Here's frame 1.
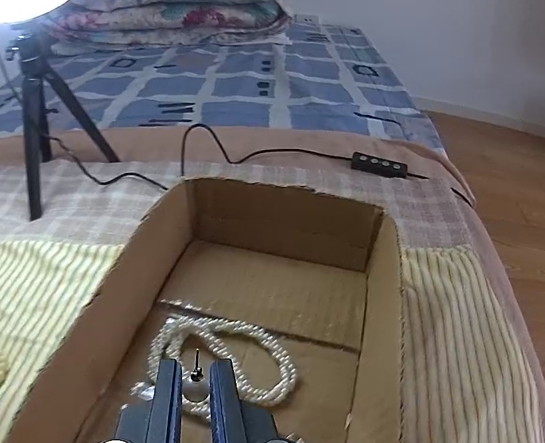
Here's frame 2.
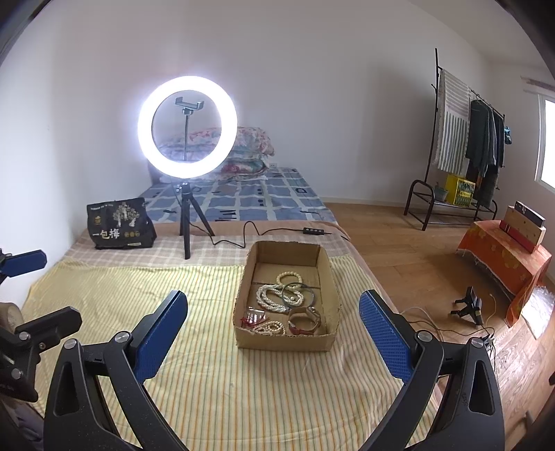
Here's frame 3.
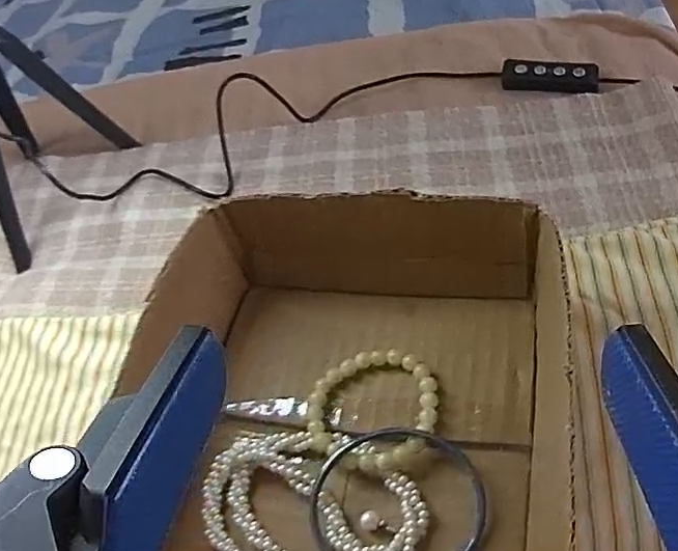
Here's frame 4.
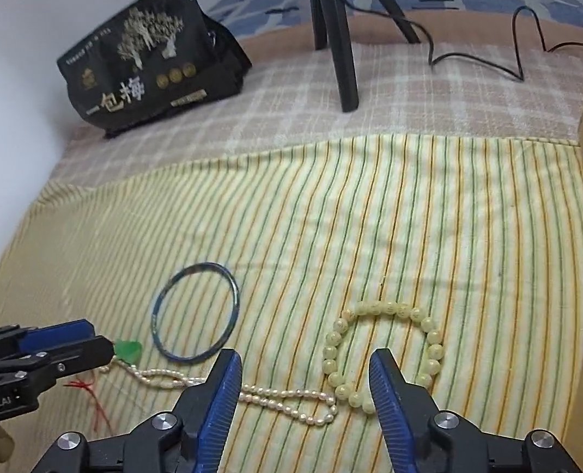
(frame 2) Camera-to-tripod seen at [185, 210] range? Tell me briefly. Around 546 millimeters.
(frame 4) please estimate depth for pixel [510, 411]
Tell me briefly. Somewhere near 115 millimeters.
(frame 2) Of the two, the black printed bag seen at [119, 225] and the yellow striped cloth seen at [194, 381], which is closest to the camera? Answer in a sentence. It looks like the yellow striped cloth is nearer.
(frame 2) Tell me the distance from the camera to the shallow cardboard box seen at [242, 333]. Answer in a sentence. It's 296 millimeters away.
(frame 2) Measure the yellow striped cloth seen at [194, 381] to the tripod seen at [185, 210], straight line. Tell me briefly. Close to 426 millimeters.
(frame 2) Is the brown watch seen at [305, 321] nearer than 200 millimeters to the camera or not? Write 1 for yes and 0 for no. 0
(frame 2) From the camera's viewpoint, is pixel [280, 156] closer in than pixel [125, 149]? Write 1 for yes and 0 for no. 0
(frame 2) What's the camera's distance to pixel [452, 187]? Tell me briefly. Roughly 1481 millimeters from the viewpoint.
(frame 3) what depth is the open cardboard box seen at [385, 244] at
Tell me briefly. 304 millimeters or so.
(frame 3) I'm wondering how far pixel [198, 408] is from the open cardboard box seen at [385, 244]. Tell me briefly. Around 202 millimeters, point to point.
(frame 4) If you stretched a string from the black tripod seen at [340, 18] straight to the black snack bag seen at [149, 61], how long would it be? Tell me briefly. Best guess: 220 millimeters.
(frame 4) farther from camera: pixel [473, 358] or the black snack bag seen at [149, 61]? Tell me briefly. Probably the black snack bag seen at [149, 61].
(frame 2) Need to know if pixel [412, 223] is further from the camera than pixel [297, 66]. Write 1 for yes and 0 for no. 1
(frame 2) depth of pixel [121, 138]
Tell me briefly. About 798 millimeters from the camera.
